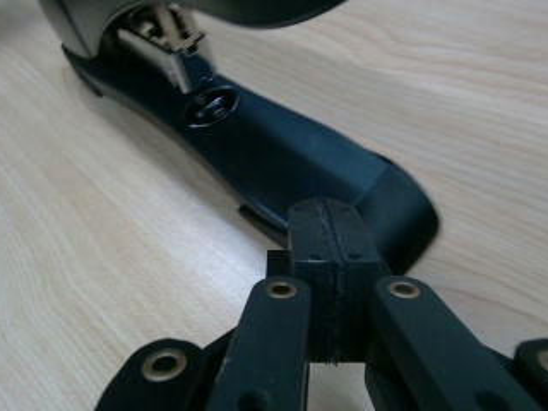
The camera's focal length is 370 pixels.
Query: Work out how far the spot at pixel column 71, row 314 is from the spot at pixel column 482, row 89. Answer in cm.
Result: That's roughly 19.6 cm.
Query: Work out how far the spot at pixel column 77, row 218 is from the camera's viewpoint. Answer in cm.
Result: It's 16.5 cm away.
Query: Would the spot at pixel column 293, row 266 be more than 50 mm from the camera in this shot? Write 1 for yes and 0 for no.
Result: 1
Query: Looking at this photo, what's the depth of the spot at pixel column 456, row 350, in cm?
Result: The spot at pixel column 456, row 350 sits about 5.1 cm away.
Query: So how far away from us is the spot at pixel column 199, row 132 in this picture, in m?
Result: Depth: 0.163 m.
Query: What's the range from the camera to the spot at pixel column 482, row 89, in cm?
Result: That's 16.8 cm.
